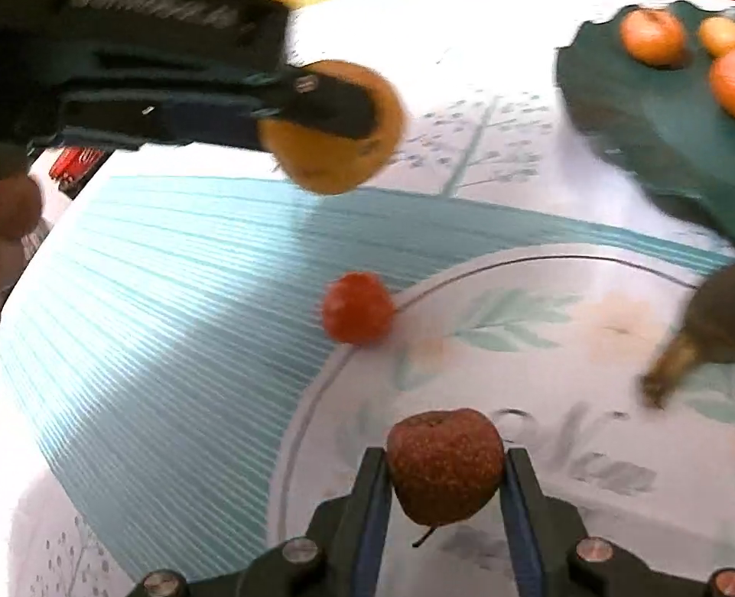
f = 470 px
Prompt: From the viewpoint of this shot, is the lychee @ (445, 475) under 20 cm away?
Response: Yes.

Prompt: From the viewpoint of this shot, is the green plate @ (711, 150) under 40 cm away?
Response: Yes.

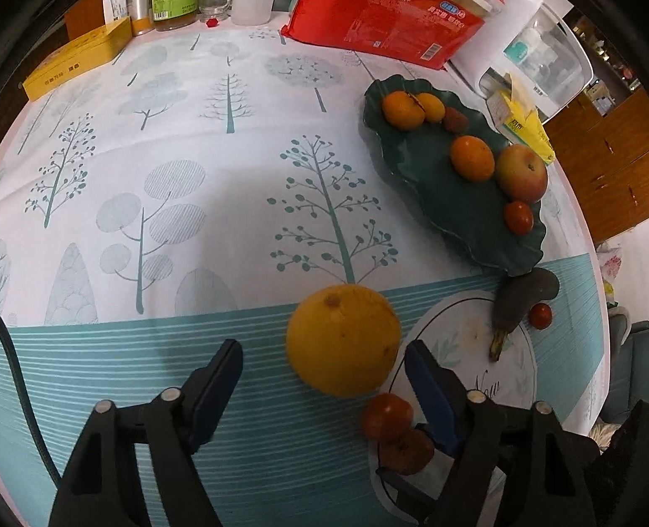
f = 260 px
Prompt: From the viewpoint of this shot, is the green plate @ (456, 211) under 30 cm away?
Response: Yes.

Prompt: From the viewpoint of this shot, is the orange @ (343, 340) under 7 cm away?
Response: No.

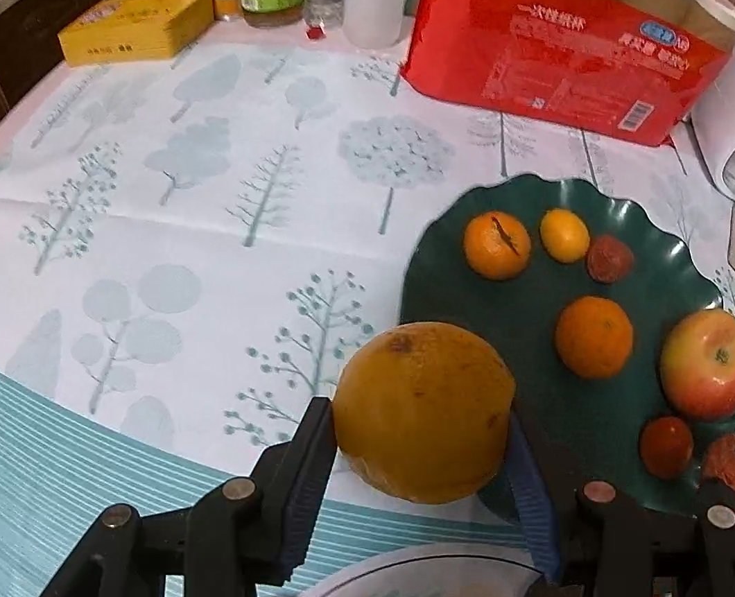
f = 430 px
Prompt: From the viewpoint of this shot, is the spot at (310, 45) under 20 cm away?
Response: No.

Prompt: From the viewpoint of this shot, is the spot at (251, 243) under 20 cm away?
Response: No.

